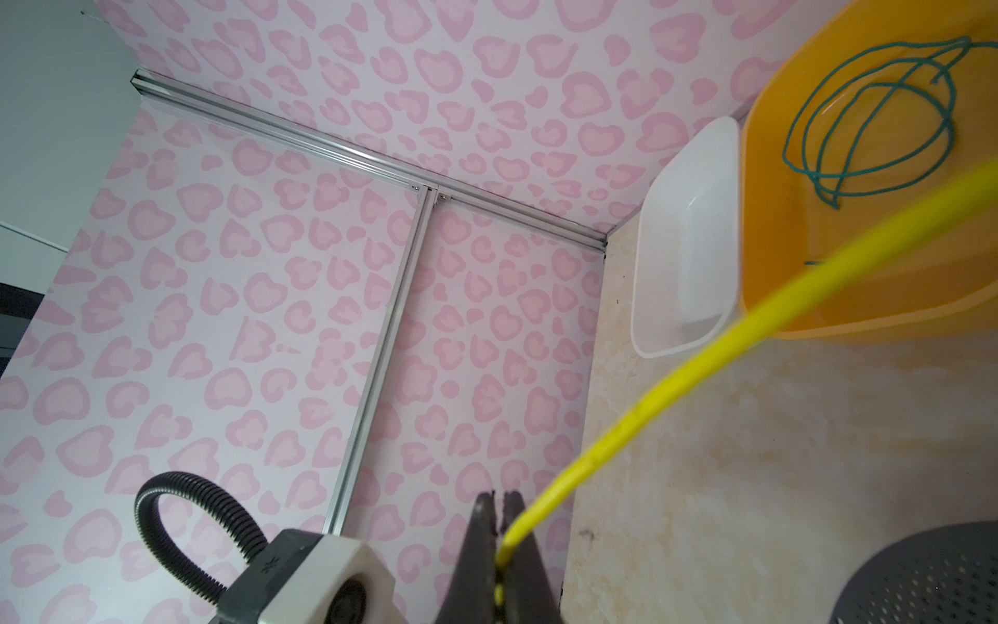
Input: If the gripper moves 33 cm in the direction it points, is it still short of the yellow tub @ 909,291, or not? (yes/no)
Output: No.
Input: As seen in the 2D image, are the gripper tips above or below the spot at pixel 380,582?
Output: Above.
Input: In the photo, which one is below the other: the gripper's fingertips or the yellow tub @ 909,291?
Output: The gripper's fingertips.
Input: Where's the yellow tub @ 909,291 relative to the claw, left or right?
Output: Right.
